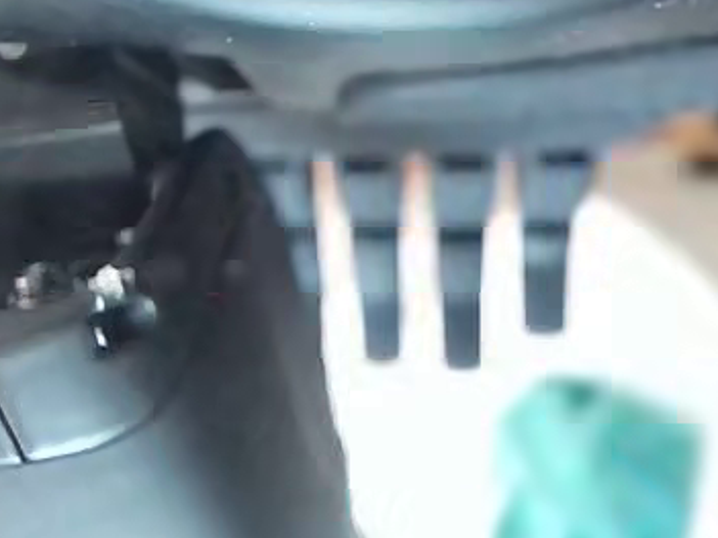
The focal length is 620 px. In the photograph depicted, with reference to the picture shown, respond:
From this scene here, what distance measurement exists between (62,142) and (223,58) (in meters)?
0.016

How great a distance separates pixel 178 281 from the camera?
55mm

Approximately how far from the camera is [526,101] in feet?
0.203

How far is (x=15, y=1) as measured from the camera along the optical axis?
0.051 meters

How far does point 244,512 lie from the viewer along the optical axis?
61 millimetres

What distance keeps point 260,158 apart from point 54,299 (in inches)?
1.36

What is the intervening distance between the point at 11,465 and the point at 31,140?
0.089 feet

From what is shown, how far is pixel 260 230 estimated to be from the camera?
0.219 feet

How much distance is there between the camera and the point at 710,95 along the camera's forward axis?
6.1 cm

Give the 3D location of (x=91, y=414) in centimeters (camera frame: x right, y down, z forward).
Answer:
(-2.1, 1.2, 5.0)

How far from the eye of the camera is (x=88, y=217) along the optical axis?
0.054 m

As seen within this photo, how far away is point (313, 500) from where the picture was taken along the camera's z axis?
0.070m

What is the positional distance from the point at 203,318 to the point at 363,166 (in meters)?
0.050

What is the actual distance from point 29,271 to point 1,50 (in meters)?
0.021

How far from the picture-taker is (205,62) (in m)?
0.057

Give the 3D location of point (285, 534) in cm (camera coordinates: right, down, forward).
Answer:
(-0.8, 2.8, 6.5)

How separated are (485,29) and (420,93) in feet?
0.036

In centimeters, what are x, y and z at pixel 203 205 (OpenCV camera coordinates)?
(-1.5, -0.6, 5.9)
